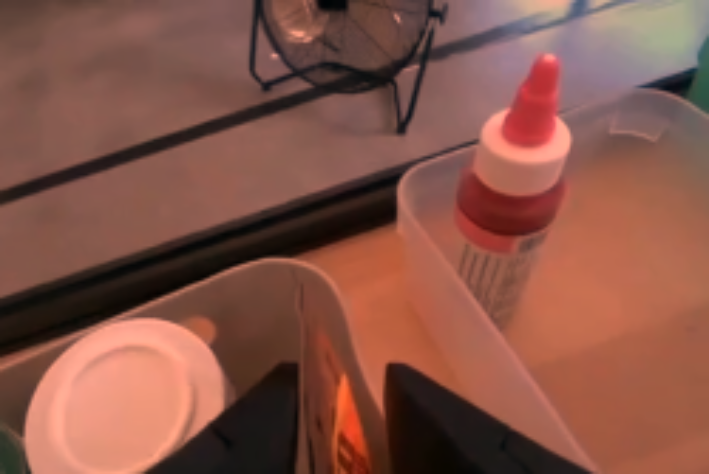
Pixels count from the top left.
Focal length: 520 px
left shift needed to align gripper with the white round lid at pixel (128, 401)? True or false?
True.
